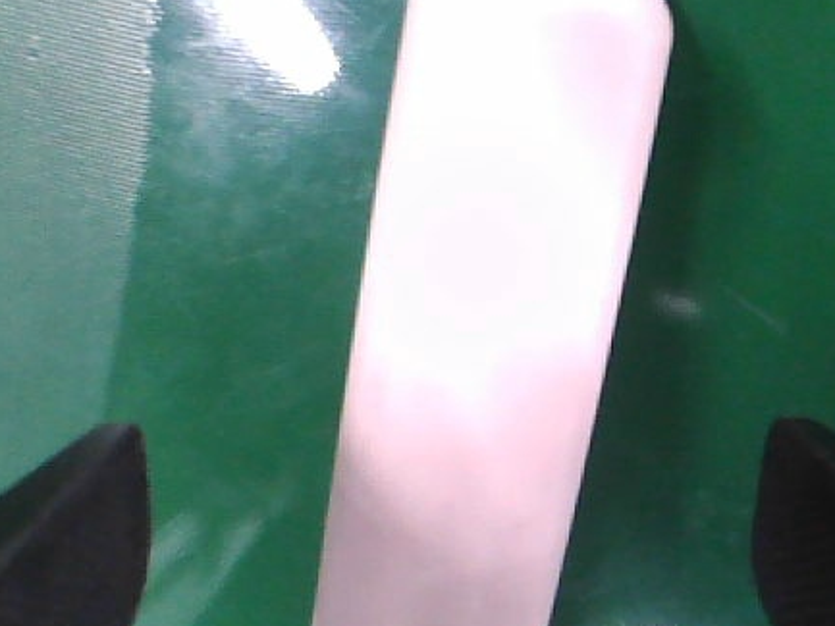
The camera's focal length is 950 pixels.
Find the gripper displacement, left-right and up-down in the camera view, that aligns it with the pale paddle.

6 mm right / 14 mm up.

Along the approach axis only, how far from the fingertips to the pale paddle?
A) 58 mm B) 27 mm

B)

